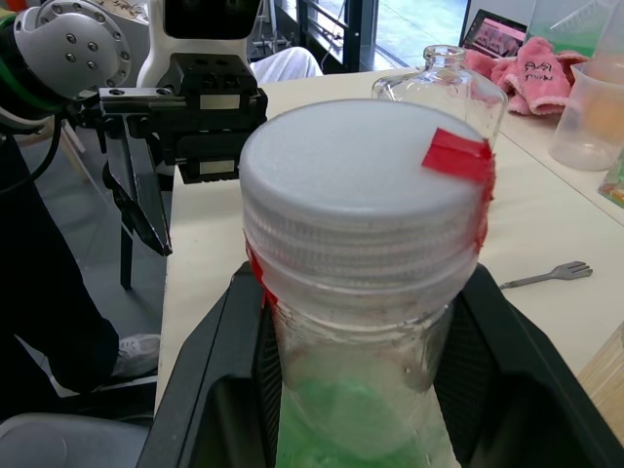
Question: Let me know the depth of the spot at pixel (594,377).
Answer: About 16.2 centimeters from the camera.

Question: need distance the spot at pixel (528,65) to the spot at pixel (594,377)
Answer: About 46.2 centimeters.

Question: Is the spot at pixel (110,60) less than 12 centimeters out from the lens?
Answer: no

